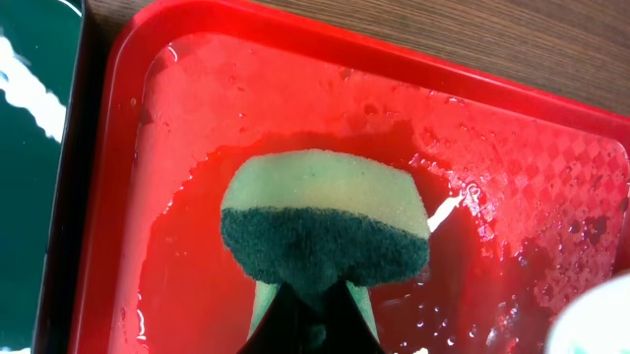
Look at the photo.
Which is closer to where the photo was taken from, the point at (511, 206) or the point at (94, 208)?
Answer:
The point at (94, 208)
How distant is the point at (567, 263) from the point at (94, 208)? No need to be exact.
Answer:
~0.34 m
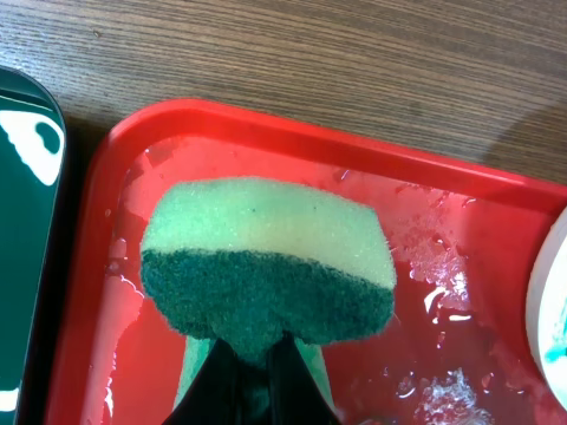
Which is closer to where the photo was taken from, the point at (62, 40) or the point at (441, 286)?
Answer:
The point at (62, 40)
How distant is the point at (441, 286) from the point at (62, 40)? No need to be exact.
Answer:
~0.23 m
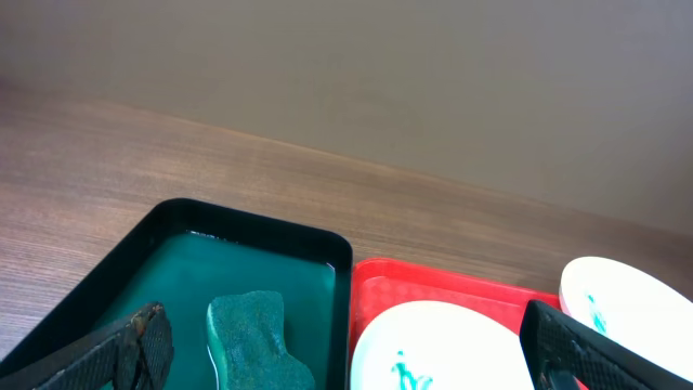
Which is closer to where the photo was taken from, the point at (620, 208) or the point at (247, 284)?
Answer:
The point at (247, 284)
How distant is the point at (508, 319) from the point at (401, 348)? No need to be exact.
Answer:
~0.14 m
